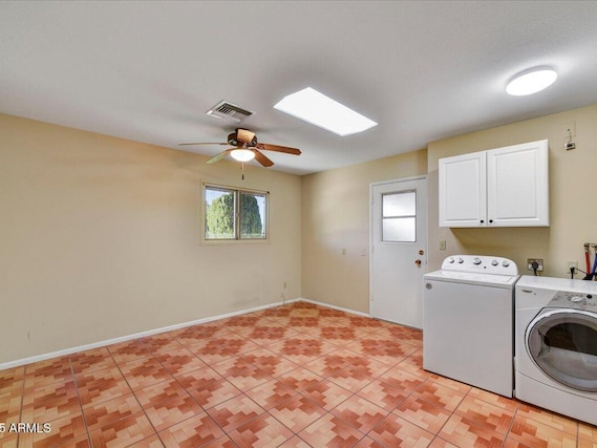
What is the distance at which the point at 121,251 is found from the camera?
353cm

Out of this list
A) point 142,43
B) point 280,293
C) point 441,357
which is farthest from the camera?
point 280,293

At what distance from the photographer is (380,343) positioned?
334cm

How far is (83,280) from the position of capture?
10.7ft

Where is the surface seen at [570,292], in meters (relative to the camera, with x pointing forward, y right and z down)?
(1.93, 2.02, 0.50)

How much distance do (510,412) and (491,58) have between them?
102 inches

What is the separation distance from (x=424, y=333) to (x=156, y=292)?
3375 mm

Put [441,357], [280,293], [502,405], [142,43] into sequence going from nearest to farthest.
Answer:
[142,43] < [502,405] < [441,357] < [280,293]

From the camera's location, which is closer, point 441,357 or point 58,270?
point 441,357

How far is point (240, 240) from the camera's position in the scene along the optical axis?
15.4 feet

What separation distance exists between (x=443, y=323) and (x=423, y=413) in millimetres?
843

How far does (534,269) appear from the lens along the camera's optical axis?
2555mm

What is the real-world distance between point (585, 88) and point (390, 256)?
274cm

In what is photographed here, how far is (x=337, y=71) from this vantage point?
6.48 ft

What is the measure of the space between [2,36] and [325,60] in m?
1.96

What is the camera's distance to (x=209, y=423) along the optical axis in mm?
1992

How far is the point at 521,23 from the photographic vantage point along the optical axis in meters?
1.47

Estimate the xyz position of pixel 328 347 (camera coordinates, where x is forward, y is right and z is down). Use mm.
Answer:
(3241, 372, 1473)

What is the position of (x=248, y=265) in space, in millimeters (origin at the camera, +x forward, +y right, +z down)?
(4753, -852, 721)

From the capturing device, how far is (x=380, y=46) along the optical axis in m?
1.70

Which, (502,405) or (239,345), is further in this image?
(239,345)

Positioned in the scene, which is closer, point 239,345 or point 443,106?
point 443,106

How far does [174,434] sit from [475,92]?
3432 millimetres
